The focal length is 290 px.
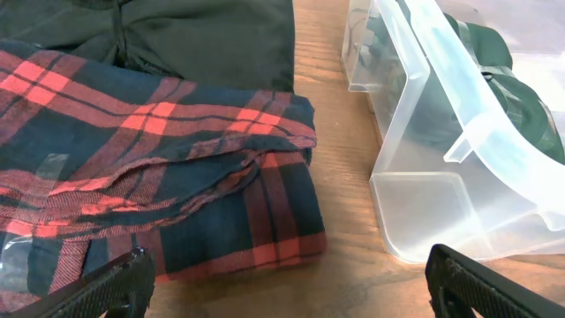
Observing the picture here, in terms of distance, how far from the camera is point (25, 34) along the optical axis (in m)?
0.238

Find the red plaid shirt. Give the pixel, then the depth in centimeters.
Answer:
(151, 168), 18.0 centimeters

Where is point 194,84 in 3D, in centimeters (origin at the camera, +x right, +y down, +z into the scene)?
(-7.2, -6.0, 22.9)

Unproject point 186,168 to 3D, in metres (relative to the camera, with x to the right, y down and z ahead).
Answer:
(-0.063, 0.006, 0.183)

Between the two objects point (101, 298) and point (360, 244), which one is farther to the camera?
point (360, 244)

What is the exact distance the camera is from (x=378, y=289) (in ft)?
0.622

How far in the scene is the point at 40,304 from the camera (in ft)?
0.207

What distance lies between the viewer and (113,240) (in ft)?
0.533

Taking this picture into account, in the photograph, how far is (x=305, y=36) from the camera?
341 millimetres

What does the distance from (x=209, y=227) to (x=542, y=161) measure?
16.0cm

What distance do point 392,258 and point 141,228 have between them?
0.166 m

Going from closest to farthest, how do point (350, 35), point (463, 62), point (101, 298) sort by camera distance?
1. point (101, 298)
2. point (463, 62)
3. point (350, 35)

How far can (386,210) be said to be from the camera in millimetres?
216

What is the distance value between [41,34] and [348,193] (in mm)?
289

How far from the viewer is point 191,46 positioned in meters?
0.250

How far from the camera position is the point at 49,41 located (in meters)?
0.236

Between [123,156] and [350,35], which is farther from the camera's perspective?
[350,35]
